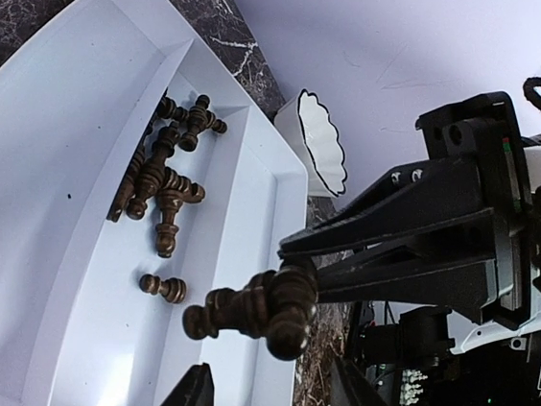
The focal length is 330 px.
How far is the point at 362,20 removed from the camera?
423 millimetres

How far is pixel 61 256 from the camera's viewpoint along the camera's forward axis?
0.14m

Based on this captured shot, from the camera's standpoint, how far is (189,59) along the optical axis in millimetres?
247

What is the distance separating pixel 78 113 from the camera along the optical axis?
16.6 centimetres

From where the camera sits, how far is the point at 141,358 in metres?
0.17

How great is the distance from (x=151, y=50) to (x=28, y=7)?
10.7 cm

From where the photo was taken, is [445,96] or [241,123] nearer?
[241,123]

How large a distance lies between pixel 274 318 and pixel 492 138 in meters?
0.10

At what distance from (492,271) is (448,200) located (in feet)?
0.11

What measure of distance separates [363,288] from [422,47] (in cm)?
44.2

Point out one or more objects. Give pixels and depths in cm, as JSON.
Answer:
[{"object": "white tray", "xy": [52, 163], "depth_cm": 14.7}]

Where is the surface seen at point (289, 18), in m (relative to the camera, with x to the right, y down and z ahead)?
(0.030, -0.282, 0.452)

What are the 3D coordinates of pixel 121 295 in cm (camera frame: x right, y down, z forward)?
(-8.4, 5.2, 16.7)

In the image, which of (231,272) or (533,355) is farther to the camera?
(533,355)

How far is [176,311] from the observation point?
0.20 m

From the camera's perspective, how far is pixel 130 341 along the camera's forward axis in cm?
16.3

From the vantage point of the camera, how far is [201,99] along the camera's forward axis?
25.9 cm

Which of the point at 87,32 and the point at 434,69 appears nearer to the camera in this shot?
the point at 87,32
